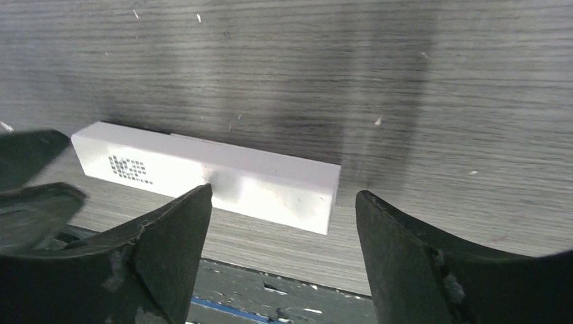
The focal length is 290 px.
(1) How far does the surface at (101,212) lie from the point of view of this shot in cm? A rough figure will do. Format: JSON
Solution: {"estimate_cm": 24}
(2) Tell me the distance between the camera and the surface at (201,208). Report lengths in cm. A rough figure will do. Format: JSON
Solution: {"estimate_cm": 14}
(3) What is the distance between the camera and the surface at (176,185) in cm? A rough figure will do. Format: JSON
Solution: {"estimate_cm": 16}
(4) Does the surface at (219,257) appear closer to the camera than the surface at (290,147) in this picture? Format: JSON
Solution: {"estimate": false}
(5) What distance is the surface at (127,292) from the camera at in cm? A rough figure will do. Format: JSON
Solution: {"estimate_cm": 7}
